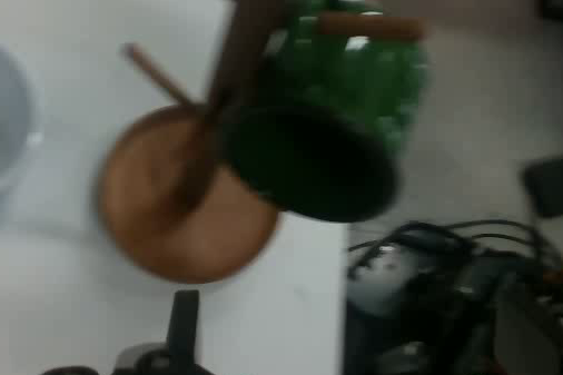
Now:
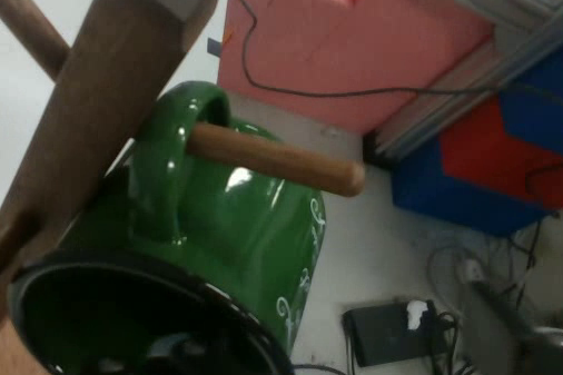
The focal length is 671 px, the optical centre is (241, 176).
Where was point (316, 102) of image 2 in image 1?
out of view
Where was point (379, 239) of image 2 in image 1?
[559, 94]
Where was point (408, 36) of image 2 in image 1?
out of view
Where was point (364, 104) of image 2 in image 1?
out of view
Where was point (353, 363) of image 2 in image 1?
[535, 215]
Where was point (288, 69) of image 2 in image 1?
out of view
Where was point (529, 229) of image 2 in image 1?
out of view
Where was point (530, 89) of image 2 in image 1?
out of view
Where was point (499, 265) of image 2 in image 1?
out of view
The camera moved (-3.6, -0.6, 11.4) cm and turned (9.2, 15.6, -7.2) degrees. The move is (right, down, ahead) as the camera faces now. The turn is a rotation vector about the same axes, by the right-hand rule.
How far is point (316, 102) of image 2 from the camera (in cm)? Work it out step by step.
In image 1: out of view, so can't triangulate
Depth ≈ 143.0 cm
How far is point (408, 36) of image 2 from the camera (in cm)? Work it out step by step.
In image 1: out of view, so can't triangulate
Depth ≈ 122.2 cm
